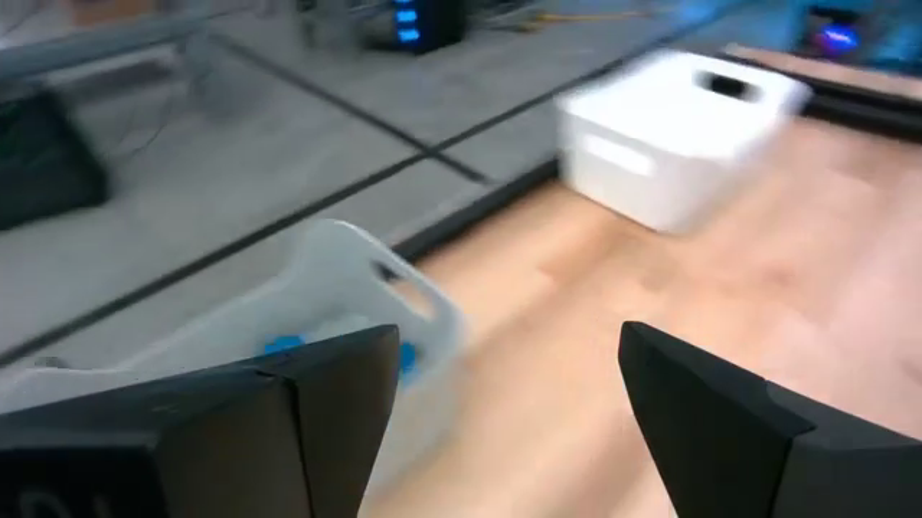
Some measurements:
Lining my fingers up with the grey bin at (x=311, y=311) takes a sideways move of 116 millimeters left.
